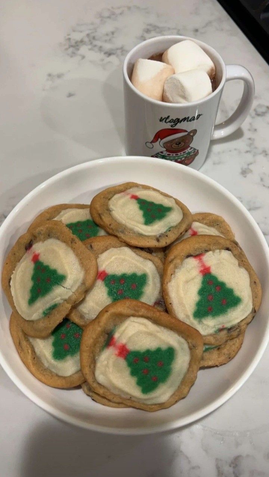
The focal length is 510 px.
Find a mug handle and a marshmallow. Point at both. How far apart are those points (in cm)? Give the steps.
Mug handle: at (242, 104), depth ~ 45.2 cm
Marshmallow: at (188, 58), depth ~ 41.1 cm
Offset in the image plane ~ 5.8 cm
Depth offset = 45.2 - 41.1 = 4.1 cm
Straight-line distance = sqrt(offset in the image plane**2 + depth offset**2) = sqrt(5.8**2 + 4.1**2) = 7.1 cm
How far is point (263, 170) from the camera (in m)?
0.495
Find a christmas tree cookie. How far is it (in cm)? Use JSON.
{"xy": [139, 355], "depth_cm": 34.2}
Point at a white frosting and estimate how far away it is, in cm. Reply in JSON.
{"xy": [142, 342], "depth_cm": 34.4}
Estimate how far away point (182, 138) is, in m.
0.417
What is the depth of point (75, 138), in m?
0.513
